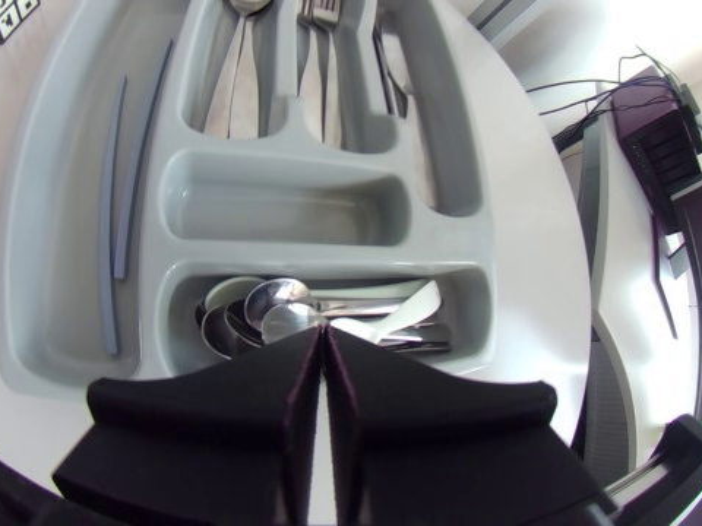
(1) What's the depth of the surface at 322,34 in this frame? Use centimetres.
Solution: about 22.9 centimetres
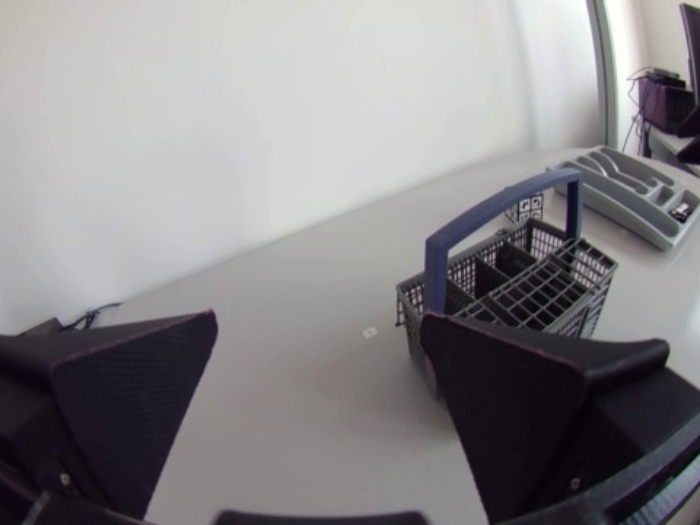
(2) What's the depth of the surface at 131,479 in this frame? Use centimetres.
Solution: about 5.1 centimetres
